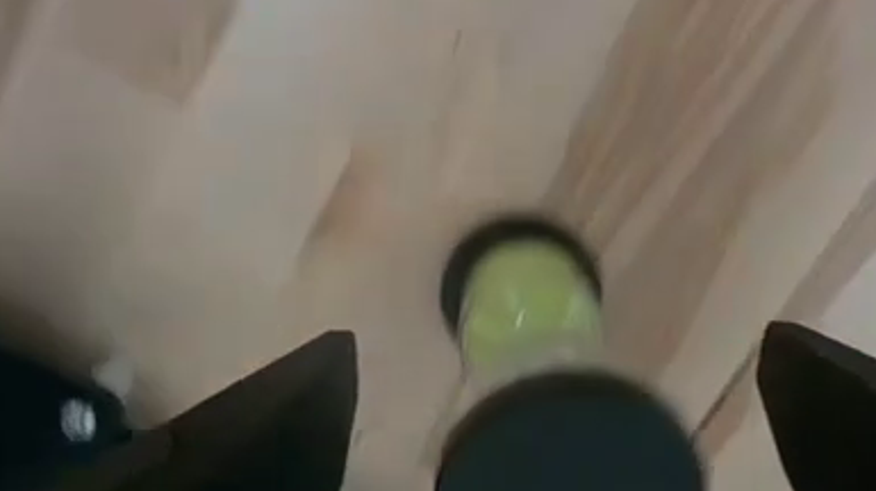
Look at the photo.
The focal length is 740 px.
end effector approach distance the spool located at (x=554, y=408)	0.6 centimetres.
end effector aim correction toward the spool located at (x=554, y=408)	Left: 0.1 centimetres; down: 1.3 centimetres.
